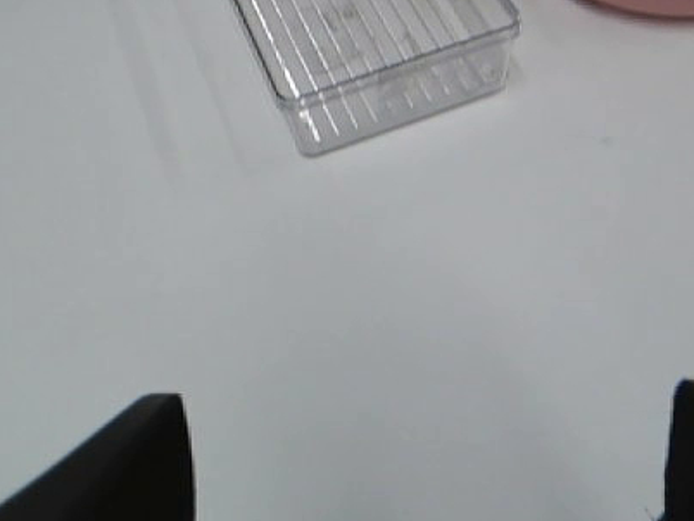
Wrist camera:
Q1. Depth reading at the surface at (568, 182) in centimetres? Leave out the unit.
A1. 43.1

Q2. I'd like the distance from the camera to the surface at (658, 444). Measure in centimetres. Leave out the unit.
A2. 35.6

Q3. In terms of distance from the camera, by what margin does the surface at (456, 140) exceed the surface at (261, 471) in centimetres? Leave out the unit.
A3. 8.4

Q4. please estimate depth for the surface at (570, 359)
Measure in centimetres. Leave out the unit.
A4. 38.0

